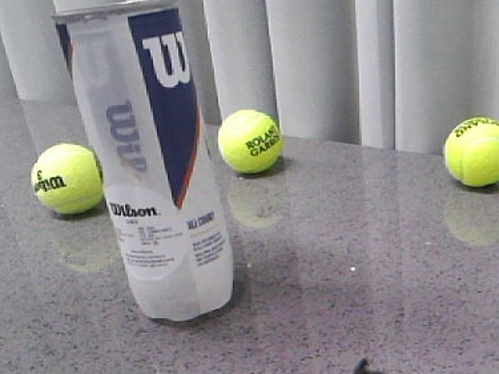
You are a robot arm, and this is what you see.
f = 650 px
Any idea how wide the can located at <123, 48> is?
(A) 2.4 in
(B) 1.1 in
(A)
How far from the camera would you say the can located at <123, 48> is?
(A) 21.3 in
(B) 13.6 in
(B)
